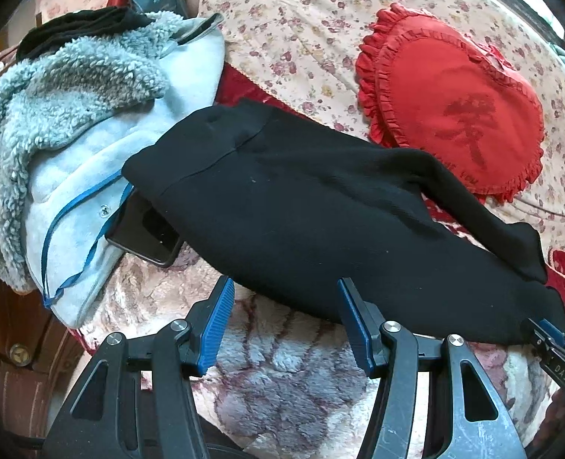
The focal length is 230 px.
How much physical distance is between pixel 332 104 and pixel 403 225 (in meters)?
0.345

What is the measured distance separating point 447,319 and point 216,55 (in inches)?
18.27

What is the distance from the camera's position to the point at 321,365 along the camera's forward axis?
5.47 inches

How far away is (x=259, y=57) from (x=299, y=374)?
0.558m

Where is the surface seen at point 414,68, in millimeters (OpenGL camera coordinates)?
(209, 255, -251)

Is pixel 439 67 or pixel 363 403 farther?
pixel 439 67

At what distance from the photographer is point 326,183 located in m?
0.219

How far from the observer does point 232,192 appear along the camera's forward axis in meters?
0.183

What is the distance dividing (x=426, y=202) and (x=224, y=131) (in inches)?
9.88

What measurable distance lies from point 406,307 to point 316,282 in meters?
0.077

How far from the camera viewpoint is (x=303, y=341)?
14.7 cm

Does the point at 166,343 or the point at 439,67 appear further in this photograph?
the point at 439,67

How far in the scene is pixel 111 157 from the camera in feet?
0.580

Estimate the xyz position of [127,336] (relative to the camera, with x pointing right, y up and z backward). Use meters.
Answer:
(-0.130, -0.090, -0.144)

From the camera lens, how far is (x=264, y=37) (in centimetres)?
39.9

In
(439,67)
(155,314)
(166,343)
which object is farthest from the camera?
(439,67)

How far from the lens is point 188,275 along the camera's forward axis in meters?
0.172

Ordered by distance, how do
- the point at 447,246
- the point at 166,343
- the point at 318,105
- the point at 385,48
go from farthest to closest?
the point at 318,105 > the point at 385,48 > the point at 447,246 > the point at 166,343

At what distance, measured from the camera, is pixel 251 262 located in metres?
0.151

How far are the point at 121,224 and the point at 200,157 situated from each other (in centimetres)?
9.9

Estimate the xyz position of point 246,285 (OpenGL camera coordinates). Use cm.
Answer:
(-2.5, -3.8, -15.3)

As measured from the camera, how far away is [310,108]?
0.428 meters

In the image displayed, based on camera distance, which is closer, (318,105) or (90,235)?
(90,235)
